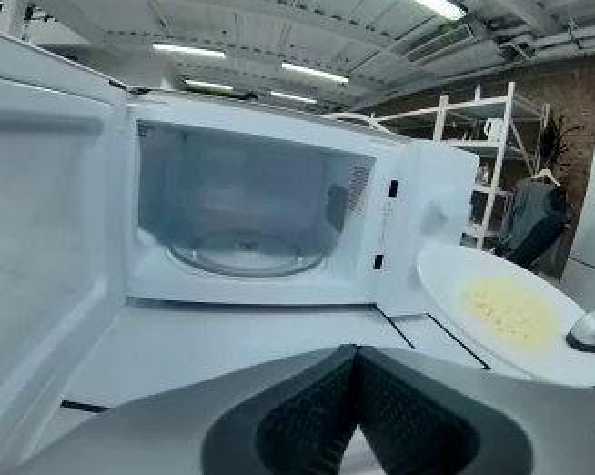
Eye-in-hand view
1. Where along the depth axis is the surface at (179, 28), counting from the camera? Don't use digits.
Three hundred forty-six centimetres
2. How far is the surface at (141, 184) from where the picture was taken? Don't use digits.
Thirty-four centimetres
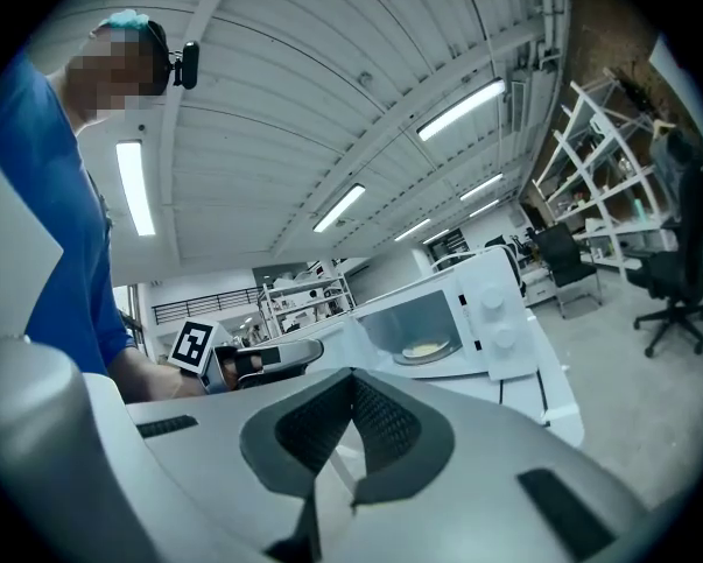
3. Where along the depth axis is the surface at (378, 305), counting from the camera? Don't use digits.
Forty-seven centimetres
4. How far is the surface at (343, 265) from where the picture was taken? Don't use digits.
Four hundred fifty-seven centimetres
